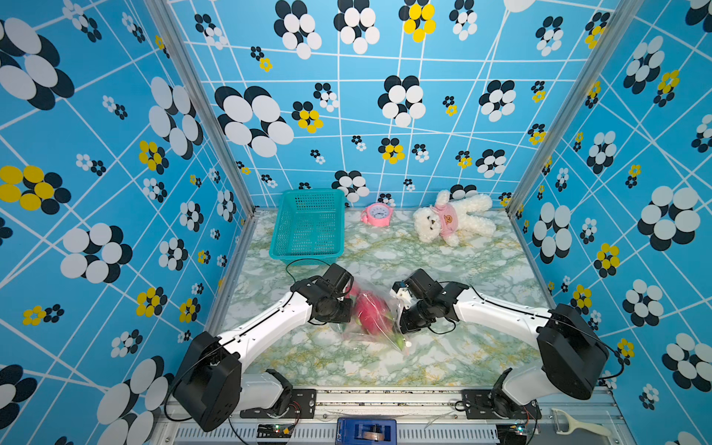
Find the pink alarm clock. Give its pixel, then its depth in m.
(377, 214), 1.178 m
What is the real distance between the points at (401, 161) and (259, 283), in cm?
71.8
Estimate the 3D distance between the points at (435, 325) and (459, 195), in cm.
60.8
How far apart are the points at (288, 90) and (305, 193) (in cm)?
41.3
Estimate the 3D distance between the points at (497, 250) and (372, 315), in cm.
60.0
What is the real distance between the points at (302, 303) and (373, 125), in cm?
68.9
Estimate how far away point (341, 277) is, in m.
0.680
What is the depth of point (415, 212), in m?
1.122
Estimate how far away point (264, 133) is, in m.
0.989
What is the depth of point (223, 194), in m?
1.057
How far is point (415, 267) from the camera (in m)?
1.041
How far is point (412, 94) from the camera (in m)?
0.889
